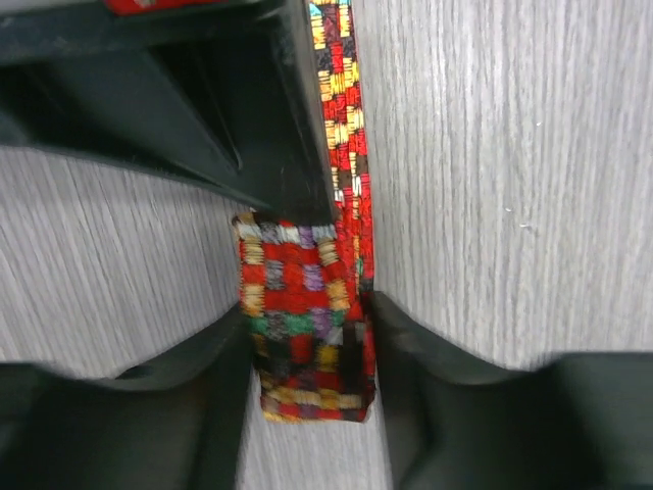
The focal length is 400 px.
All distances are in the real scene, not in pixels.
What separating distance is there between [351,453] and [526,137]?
14.8cm

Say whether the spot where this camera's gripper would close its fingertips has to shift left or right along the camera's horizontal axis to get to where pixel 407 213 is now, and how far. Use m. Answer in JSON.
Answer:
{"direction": "right", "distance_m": 0.032}

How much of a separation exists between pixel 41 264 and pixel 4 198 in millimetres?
27

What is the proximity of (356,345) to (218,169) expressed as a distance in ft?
0.209

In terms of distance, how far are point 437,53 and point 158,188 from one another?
104 mm

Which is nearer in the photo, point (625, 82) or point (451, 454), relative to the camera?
point (451, 454)

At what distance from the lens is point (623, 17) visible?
12.1 centimetres

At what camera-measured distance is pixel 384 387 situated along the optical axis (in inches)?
4.69

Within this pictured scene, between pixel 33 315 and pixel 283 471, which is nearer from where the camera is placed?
pixel 33 315

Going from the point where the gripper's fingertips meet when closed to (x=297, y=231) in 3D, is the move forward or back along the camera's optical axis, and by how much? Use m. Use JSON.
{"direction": "back", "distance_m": 0.039}

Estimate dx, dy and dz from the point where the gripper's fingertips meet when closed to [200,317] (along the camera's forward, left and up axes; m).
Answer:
(0.009, 0.047, -0.010)

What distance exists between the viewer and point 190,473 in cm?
7.1

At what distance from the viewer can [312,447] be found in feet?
0.585

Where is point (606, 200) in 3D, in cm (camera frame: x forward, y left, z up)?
(14.0, -9.9, 1.6)

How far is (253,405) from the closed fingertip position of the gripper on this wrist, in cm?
6.1

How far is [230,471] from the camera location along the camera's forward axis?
0.099 m

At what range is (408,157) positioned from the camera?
0.448ft

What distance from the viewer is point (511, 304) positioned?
153 mm

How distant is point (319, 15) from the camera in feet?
0.327

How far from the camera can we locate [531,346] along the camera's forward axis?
159 mm

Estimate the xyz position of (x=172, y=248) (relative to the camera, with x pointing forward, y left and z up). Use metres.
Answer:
(0.150, 0.058, -0.001)

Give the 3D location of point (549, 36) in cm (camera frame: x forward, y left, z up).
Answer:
(12.4, -6.9, 6.6)

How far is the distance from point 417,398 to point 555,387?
0.147 ft

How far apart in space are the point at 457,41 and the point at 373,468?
17.6 centimetres

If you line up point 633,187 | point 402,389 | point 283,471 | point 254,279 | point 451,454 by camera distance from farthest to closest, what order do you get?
point 283,471 → point 633,187 → point 254,279 → point 402,389 → point 451,454

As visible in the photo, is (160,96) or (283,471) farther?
(283,471)

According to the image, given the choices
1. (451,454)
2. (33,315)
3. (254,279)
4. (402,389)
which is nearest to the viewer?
(451,454)
